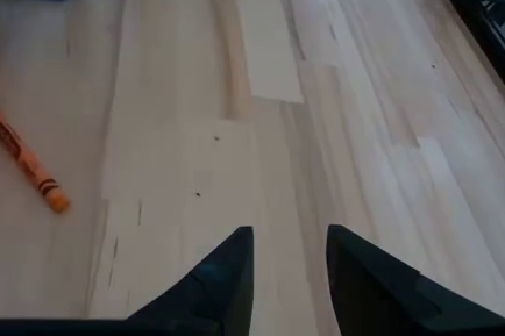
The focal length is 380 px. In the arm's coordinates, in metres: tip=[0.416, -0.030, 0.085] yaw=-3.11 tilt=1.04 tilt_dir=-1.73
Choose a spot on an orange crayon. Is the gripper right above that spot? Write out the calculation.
Orange crayon: pixel (19, 154)
Going straight down, the gripper lands at: (216, 326)
Offset right in the picture ≈ -0.109 m
Offset up in the picture ≈ 0.071 m
Picture right, in the arm's axes = (cos(yaw), sin(yaw)) = (cos(-3.11), sin(-3.11)) = (-1.000, -0.032)
Picture up, in the arm's axes = (-sin(yaw), cos(yaw)) = (0.032, -1.000)
Move = offset right * picture right + offset up * picture up = -0.109 * (-1.000, -0.032) + 0.071 * (0.032, -1.000) = (0.111, -0.068) m
New position = tip + move = (0.416, -0.030) + (0.111, -0.068) = (0.527, -0.098) m
Length of the move = sqrt(0.111^2 + (-0.068)^2) = 0.130 m
Lined up (within 0.02 m)? 0.130 >= 0.02, so no
